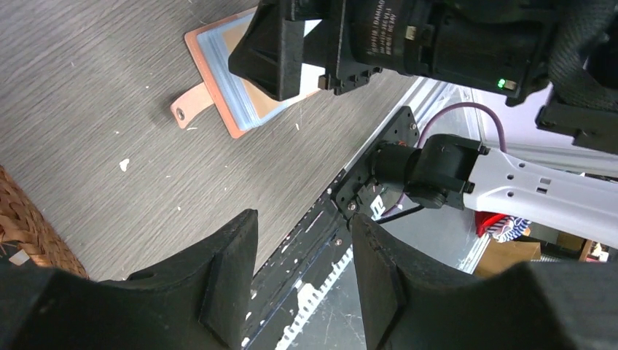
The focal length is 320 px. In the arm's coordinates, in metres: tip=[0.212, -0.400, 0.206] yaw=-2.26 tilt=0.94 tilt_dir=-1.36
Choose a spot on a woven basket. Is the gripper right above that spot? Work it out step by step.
Woven basket: pixel (28, 226)
Going straight down, the gripper lands at: (175, 167)
Gap right in the picture ≈ -0.103 m
Gap up in the picture ≈ -0.015 m
Picture right, in the arm's axes = (cos(yaw), sin(yaw)) = (cos(-2.26), sin(-2.26)) = (-0.636, -0.772)
Picture up, in the arm's axes = (-sin(yaw), cos(yaw)) = (0.772, -0.636)
Move = gap right × picture right + gap up × picture up = -0.103 × (-0.636, -0.772) + (-0.015) × (0.772, -0.636) = (0.054, 0.089) m
Target = tip + move = (0.212, -0.400) + (0.054, 0.089) = (0.266, -0.311) m
Length of the move = √(0.054² + 0.089²) = 0.104 m
Lined up (within 0.02 m)? 0.104 ≥ 0.02, so no
